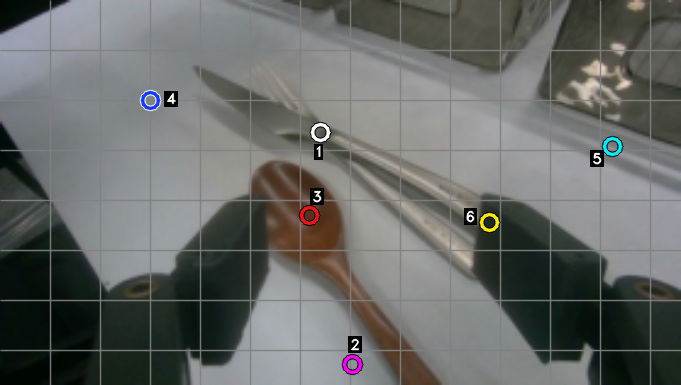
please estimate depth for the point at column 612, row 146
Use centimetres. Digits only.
18.5

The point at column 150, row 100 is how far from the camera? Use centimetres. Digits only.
28.1

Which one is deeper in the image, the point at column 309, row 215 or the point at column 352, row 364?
point at column 309, row 215

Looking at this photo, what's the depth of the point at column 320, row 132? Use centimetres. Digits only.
20.9

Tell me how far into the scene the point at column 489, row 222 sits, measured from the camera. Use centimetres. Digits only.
9.0

